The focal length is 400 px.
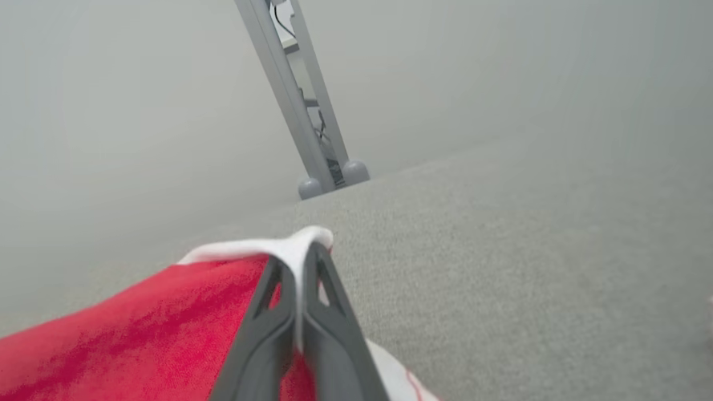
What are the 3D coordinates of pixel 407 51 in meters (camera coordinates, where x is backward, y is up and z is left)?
(-0.551, 0.198, -0.065)

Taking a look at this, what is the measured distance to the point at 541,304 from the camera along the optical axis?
0.180 metres

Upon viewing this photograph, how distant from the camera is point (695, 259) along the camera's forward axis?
18.3 centimetres

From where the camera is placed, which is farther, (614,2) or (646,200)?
(614,2)

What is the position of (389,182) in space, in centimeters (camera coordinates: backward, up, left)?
(-31.5, 1.4, -2.4)

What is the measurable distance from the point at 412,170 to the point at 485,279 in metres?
0.137

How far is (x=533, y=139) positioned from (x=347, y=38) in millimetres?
315

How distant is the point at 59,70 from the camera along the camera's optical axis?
486mm

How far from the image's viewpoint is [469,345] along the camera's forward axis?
0.557 feet

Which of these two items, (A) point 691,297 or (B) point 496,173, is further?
(B) point 496,173

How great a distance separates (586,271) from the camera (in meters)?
0.189

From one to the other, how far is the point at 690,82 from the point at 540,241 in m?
0.568

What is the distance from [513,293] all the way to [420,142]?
0.453 metres

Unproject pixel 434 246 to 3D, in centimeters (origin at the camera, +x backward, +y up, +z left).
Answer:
(-23.0, -2.6, -4.3)

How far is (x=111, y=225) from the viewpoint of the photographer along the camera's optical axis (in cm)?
61.3

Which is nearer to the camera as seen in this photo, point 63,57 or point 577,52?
point 63,57

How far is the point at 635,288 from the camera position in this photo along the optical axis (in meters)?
0.176

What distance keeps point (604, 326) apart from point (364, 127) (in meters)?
0.473

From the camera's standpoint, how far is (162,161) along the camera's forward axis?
0.572 metres

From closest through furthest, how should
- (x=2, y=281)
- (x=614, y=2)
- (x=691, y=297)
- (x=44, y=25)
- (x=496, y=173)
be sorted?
(x=691, y=297), (x=496, y=173), (x=44, y=25), (x=614, y=2), (x=2, y=281)

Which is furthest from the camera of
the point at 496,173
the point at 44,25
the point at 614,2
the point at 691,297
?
the point at 614,2

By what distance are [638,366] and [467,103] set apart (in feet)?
1.616

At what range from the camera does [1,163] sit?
1.742 feet
